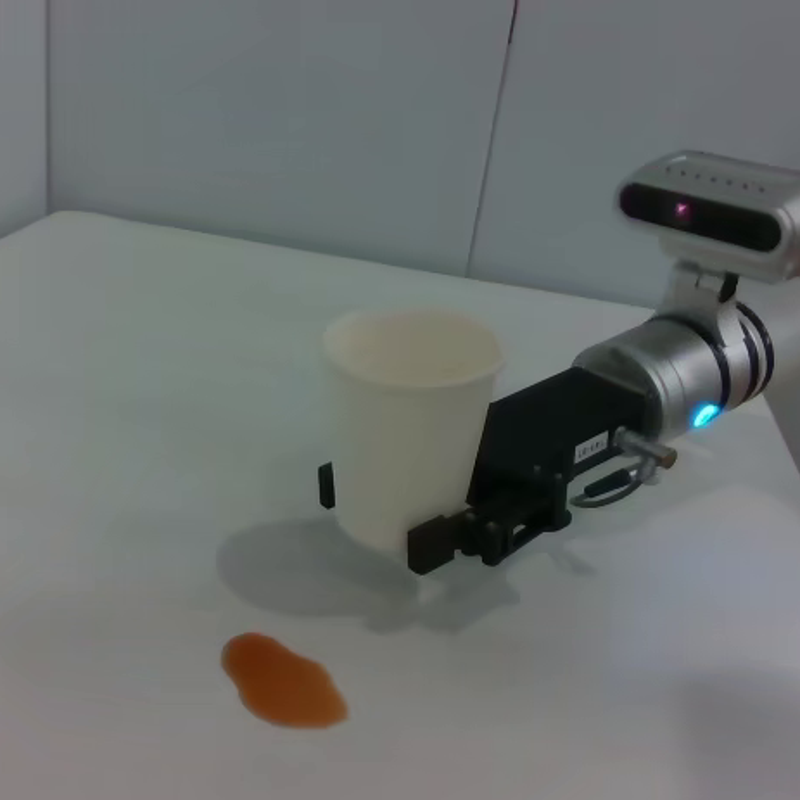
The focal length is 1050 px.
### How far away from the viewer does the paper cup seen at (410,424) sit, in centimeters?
40.5 centimeters

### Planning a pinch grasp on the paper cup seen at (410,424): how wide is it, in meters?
0.062 meters

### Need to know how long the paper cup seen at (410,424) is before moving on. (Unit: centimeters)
8.7 centimeters

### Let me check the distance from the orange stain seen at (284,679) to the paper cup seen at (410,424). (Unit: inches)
4.3 inches

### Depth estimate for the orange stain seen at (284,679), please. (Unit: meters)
0.398 meters

